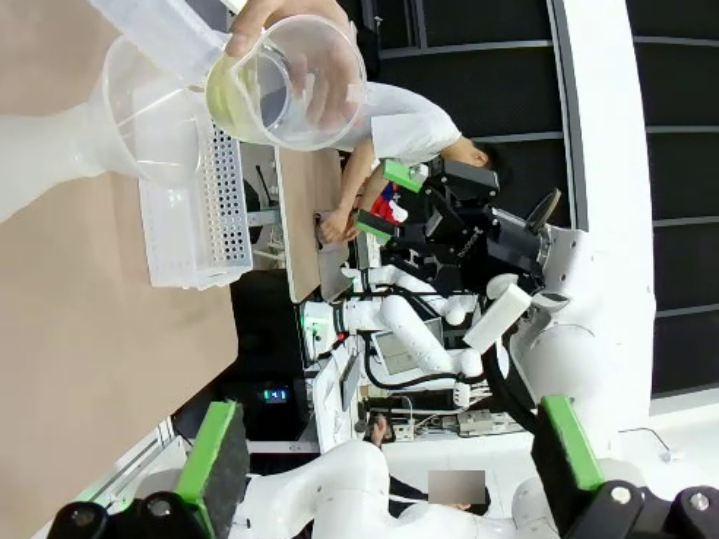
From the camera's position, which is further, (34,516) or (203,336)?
(203,336)

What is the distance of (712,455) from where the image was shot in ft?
10.938

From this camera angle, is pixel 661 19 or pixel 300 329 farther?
pixel 661 19

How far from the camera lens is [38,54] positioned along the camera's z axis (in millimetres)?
433

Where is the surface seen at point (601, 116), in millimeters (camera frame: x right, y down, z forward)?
(1997, -1281, 3948)

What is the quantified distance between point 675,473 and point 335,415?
2.896 metres

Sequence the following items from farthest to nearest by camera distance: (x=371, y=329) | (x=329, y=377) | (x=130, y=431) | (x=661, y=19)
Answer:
(x=661, y=19)
(x=329, y=377)
(x=371, y=329)
(x=130, y=431)

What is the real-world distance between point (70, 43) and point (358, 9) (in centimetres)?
488.7

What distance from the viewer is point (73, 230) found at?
1.640 feet

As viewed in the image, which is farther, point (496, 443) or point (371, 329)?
point (496, 443)

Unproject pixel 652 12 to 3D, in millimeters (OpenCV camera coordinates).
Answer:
(2640, -2360, 3896)

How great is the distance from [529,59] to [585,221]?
1650mm

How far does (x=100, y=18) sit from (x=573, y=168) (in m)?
4.313

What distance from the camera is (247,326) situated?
1.940 meters

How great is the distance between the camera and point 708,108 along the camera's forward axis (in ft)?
12.968

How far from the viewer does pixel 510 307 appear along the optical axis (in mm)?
430

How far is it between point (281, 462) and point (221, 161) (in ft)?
5.077

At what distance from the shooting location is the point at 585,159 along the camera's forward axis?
4023mm

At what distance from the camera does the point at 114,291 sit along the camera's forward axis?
1.872 feet

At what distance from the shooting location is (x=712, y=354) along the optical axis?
4275mm

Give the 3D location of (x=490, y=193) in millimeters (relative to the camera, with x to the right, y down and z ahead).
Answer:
(118, -69, 466)

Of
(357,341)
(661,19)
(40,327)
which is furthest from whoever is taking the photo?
(661,19)

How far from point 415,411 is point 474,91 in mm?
2971
